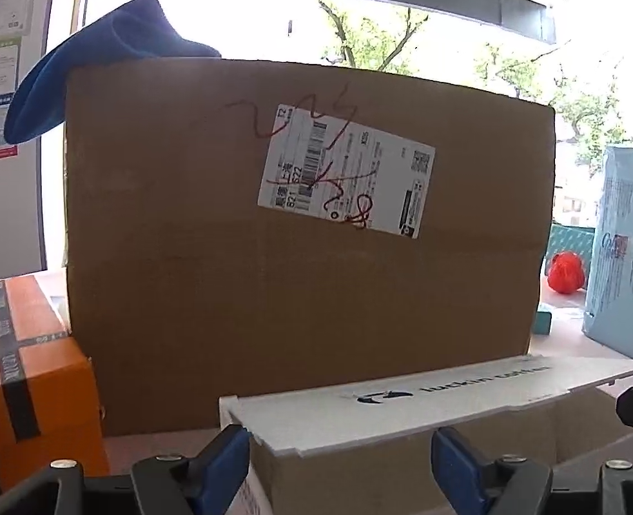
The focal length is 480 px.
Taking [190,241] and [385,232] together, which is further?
[385,232]

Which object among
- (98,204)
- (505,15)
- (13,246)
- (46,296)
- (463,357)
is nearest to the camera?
(98,204)

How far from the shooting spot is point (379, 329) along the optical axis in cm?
39.7

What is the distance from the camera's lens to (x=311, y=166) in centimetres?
35.4

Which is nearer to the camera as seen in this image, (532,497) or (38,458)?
(532,497)

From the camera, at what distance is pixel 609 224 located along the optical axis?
1.912 feet

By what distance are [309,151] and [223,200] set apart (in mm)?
72

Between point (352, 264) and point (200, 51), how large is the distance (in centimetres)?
21.0

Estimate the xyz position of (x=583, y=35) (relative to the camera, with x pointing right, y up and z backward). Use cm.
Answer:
(226.7, 202.7, -344.2)

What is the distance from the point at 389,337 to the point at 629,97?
3.872 m

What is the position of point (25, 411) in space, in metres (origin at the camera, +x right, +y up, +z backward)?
(-0.156, -0.076, -0.214)

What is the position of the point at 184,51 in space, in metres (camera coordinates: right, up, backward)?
(-0.102, 0.161, -0.341)

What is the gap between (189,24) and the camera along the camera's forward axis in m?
3.216

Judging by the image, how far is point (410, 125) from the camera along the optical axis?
14.57 inches

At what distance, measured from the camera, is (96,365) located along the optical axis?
1.106 feet

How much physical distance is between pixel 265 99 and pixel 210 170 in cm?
6.4

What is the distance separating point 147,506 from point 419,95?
360 millimetres

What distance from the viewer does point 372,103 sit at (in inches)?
14.14

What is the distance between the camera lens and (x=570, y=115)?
3.840m

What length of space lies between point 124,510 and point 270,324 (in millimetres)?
285

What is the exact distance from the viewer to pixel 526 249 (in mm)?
422

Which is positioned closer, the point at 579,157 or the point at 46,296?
the point at 46,296

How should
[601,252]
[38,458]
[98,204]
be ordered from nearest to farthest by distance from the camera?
[38,458]
[98,204]
[601,252]
